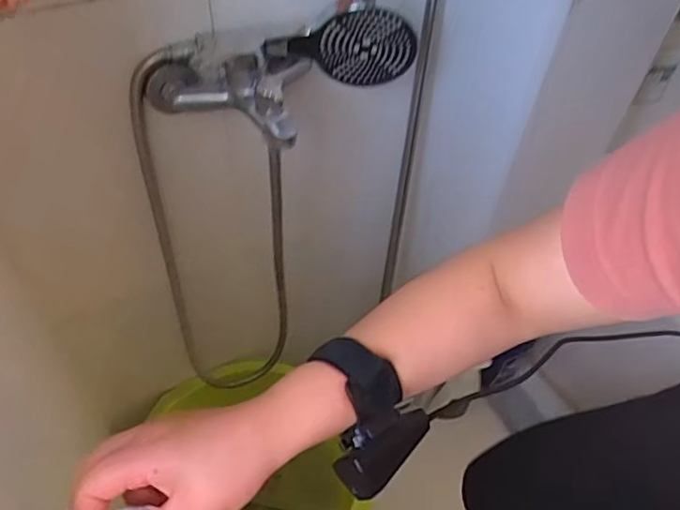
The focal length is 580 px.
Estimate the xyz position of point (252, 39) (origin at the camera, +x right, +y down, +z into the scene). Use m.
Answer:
(-0.098, -0.242, 0.654)

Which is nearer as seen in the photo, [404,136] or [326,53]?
[326,53]

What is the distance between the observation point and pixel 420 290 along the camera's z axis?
1.351ft

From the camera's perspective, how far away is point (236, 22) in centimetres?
64.0

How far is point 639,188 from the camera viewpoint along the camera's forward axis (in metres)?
0.293

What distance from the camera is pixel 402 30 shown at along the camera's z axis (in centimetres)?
62.2

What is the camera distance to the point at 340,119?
0.787 meters

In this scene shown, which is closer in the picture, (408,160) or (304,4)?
(304,4)

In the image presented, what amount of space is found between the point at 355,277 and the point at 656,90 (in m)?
0.613

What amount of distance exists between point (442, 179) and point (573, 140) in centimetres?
21.5

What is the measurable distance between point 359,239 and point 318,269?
0.110 meters

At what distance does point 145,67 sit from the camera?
617mm

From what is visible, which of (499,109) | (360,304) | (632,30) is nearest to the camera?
(632,30)

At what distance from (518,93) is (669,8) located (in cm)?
20.7

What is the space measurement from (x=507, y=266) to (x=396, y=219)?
65.8cm

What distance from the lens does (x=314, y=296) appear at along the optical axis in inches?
46.90

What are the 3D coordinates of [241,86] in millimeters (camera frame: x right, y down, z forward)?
(-105, -179, 617)

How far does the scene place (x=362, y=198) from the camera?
39.03 inches

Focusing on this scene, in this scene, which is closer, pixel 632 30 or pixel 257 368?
pixel 632 30

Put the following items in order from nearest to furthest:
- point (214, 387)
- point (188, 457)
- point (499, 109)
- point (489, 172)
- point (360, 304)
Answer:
point (188, 457), point (499, 109), point (489, 172), point (214, 387), point (360, 304)

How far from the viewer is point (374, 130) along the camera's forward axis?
32.60 inches

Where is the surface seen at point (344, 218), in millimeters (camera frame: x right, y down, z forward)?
(8, -64, 1035)

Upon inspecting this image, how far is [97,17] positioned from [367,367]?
43.5cm
